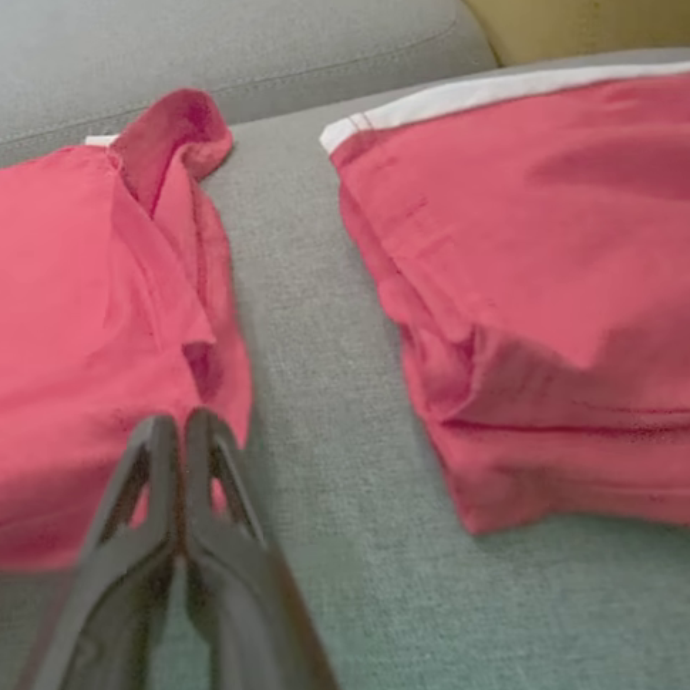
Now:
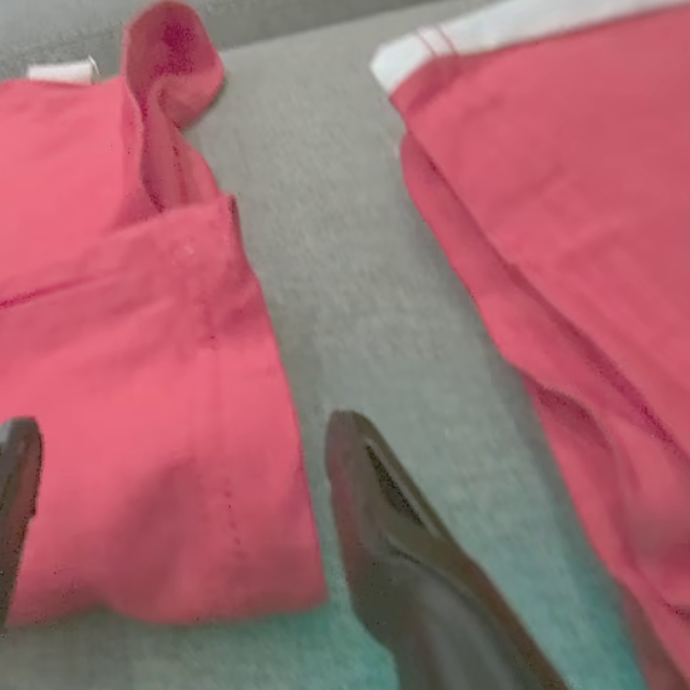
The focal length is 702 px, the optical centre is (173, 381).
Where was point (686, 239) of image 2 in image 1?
[480, 236]
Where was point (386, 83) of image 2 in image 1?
[328, 149]
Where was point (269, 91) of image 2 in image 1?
[264, 155]
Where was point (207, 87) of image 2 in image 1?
[218, 152]
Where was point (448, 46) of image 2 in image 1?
[368, 124]
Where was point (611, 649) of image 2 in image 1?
[430, 472]
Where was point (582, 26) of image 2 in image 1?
[455, 111]
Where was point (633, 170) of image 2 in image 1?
[462, 198]
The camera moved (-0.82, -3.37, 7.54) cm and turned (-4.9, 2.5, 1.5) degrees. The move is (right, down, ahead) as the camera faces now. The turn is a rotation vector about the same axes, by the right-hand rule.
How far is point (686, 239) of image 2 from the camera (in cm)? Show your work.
In image 1: (480, 236)
Lens distortion: too large to triangulate
Depth ≈ 10.7 cm
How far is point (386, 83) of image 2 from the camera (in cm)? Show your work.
In image 1: (328, 149)
Lens distortion: small
Corrected for the turn = (328, 149) rotated by (4.9, -2.5, -1.5) degrees = (294, 79)
Parallax in x = 294 − 386 = -92 px
Pixels from centre = 294 − 173 = 121 px
Depth = (focal length × move right − pixels from centre × move ahead) / parallax = (702 × (-0.82) − 121 × 7.54) / (-92) = (-575.64 − 912.34) / (-92) = -1487.98 / (-92) = 16.2 cm
